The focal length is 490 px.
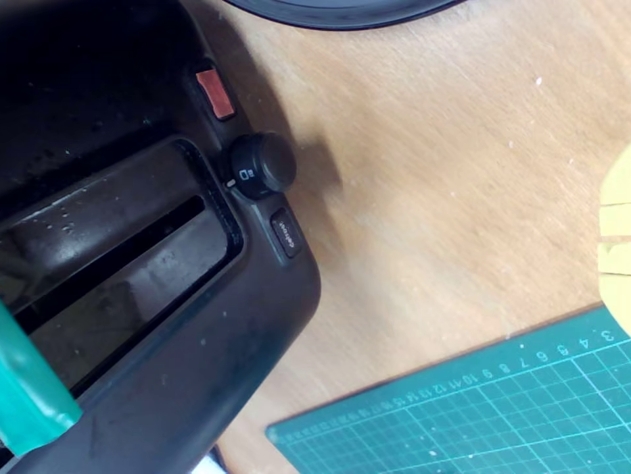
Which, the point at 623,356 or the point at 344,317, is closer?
the point at 623,356

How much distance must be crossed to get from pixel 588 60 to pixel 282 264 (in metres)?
0.185

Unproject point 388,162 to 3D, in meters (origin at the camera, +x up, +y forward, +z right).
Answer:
(0.045, 0.299, 0.044)

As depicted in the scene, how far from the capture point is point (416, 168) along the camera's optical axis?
0.957 ft

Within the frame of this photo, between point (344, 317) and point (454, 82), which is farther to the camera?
point (344, 317)

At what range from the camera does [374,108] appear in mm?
286

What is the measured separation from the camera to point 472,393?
14.09 inches

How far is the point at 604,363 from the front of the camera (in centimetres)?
29.4

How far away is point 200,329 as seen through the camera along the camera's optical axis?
23.6 centimetres

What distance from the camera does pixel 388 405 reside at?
0.408 meters

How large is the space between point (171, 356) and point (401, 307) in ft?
0.591

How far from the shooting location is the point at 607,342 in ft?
0.938

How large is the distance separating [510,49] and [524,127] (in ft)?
0.128

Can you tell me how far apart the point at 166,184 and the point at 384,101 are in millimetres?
129

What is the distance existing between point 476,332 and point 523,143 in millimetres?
134

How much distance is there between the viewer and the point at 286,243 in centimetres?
28.8

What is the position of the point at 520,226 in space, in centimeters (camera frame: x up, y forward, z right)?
(0.6, 27.8, 11.7)

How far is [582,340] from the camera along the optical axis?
0.294 m

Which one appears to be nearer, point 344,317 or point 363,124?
point 363,124

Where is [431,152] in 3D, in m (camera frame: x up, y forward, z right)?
(0.049, 0.282, 0.067)

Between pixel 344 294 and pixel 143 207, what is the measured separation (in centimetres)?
18.6
